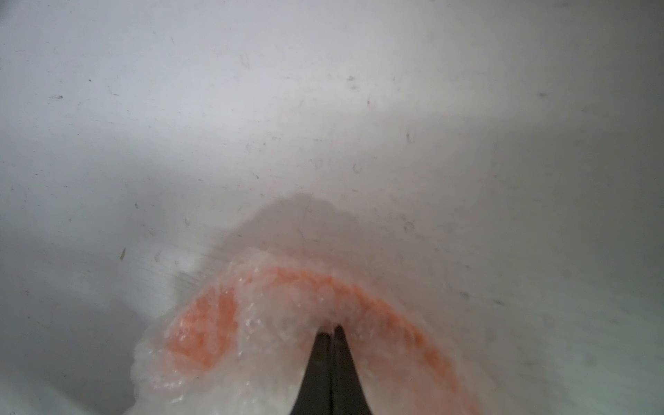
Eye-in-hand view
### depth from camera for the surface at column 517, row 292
~8.5cm

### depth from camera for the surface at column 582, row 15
~7.4cm

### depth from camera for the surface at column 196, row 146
~11.8cm

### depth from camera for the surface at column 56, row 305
~16.3cm

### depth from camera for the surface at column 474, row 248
~8.7cm

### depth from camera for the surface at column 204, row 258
~12.2cm

